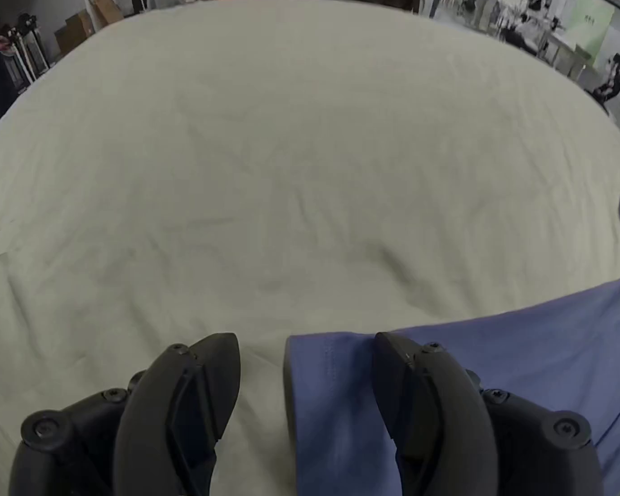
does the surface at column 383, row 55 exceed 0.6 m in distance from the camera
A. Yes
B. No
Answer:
B. No
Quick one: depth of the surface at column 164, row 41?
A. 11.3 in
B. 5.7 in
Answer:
A. 11.3 in
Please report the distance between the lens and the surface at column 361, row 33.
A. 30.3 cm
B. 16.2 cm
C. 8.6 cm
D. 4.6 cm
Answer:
A. 30.3 cm
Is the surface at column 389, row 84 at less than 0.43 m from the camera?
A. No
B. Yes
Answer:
B. Yes
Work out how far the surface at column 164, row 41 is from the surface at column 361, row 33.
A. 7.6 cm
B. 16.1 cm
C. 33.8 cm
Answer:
C. 33.8 cm
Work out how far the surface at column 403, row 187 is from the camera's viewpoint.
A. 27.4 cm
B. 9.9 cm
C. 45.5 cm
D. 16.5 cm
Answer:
D. 16.5 cm
